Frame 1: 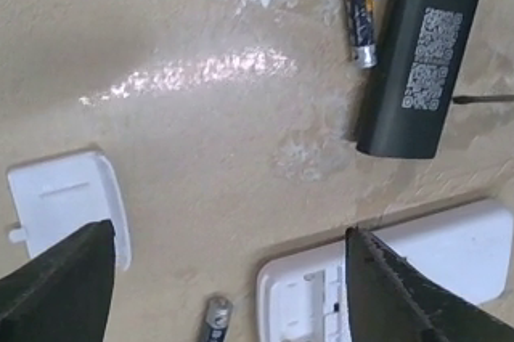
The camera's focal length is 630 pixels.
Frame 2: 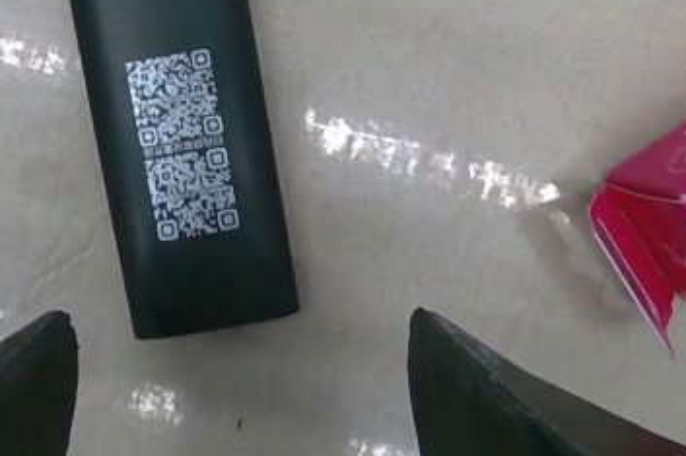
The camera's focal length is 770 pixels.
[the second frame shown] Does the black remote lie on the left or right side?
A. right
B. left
B.
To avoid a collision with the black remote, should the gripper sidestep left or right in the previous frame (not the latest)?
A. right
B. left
B.
